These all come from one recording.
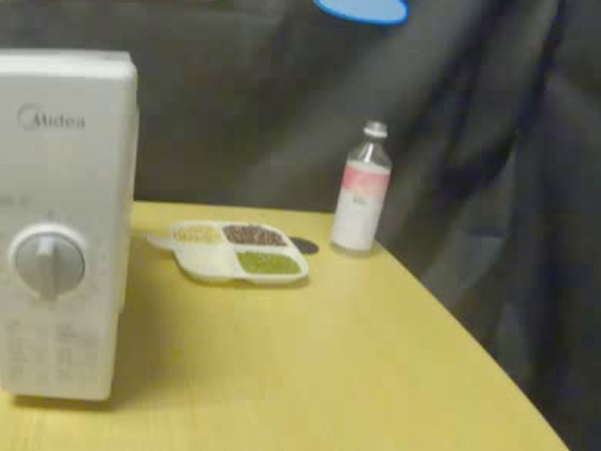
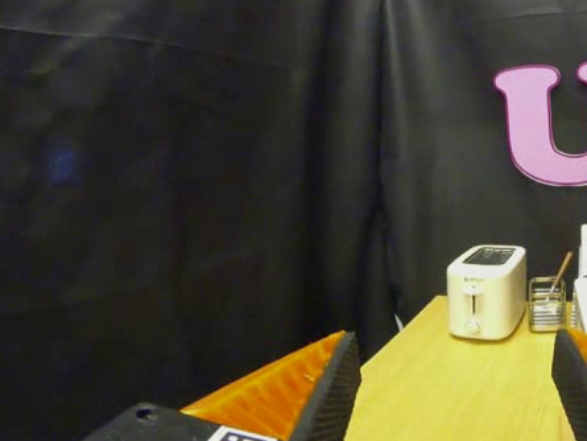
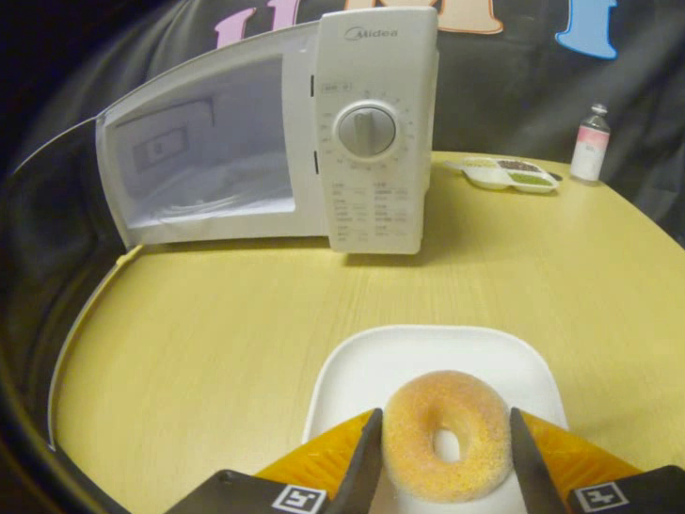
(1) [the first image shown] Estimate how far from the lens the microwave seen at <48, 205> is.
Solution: The camera sees the microwave seen at <48, 205> at a depth of 9.3 in.
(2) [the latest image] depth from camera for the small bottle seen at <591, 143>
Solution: From where the picture was taken, the small bottle seen at <591, 143> is about 14.3 in away.
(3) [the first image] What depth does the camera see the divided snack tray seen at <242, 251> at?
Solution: The camera sees the divided snack tray seen at <242, 251> at a depth of 22.9 in.
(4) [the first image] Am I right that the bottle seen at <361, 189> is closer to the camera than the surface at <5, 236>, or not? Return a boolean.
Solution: false
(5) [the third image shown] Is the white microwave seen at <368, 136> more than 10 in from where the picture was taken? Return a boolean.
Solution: false
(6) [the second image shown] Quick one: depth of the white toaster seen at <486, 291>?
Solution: In camera coordinates, the white toaster seen at <486, 291> has a depth of 25.6 in.
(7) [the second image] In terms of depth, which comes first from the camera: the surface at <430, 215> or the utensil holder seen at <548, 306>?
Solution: The surface at <430, 215> and the utensil holder seen at <548, 306> differ in depth, and the closer of them is the utensil holder seen at <548, 306>.
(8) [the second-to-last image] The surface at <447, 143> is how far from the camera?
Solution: The z-distance from the camera to the surface at <447, 143> is 37.8 in.
